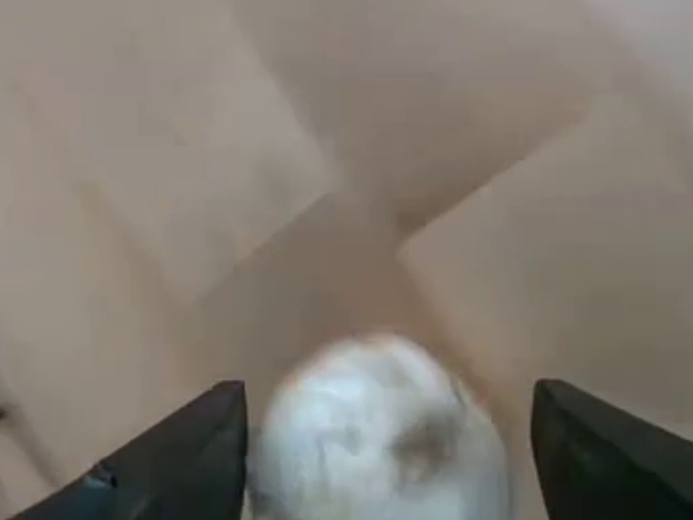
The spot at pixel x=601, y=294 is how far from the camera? roughly 0.106 m
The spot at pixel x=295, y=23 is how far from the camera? roughly 0.116 m
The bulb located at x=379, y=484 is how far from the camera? roughly 0.089 m
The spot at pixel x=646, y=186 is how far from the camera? roughly 0.101 m
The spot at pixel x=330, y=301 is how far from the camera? roughly 0.123 m
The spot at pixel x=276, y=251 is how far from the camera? roughly 0.126 m
